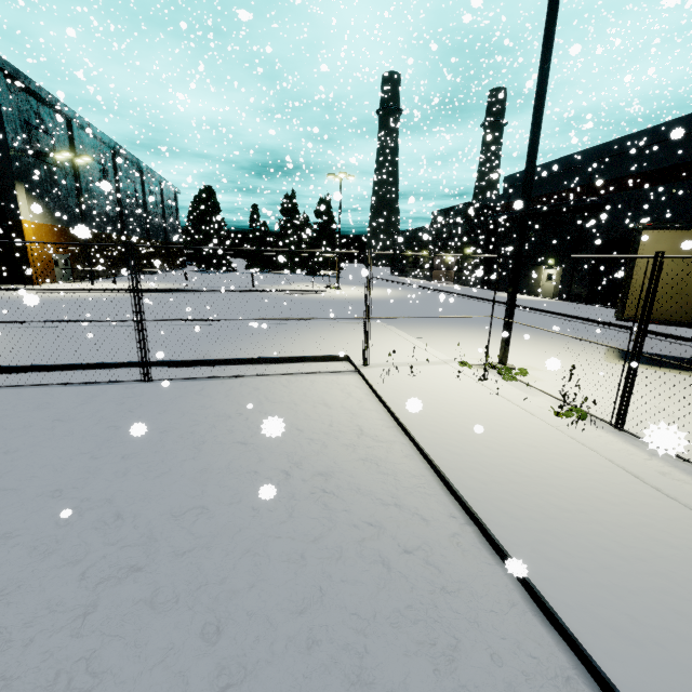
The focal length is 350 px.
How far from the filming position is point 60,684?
7.70ft

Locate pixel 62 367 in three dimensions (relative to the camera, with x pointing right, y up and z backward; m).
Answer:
(-7.06, -0.52, -8.61)

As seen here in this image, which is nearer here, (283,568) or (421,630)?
(421,630)

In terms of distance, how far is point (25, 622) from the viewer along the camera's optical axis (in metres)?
2.73

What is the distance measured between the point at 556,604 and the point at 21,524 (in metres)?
5.28

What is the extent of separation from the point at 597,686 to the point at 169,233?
7774 cm

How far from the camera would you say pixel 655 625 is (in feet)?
8.80

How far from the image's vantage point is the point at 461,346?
12.5 meters

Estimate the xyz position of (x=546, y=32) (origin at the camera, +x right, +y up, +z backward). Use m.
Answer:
(4.55, 7.10, -7.85)

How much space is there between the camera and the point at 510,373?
29.5ft

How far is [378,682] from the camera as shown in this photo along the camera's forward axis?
7.88 ft

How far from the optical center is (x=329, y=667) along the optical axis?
2.48 m

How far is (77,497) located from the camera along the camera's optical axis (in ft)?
13.5

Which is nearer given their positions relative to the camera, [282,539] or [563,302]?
[282,539]

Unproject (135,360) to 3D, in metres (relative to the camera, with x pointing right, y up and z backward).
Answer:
(-5.47, -0.38, -9.00)

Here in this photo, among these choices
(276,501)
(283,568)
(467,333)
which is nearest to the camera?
(283,568)

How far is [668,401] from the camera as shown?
7.91m

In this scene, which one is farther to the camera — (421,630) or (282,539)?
(282,539)

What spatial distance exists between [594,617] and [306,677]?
226 cm

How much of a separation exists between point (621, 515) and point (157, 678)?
4.64 metres

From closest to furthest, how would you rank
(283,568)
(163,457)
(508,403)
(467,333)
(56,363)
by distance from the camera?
(283,568) → (163,457) → (508,403) → (56,363) → (467,333)

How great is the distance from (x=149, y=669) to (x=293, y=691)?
1038 mm

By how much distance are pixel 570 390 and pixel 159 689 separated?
879 centimetres
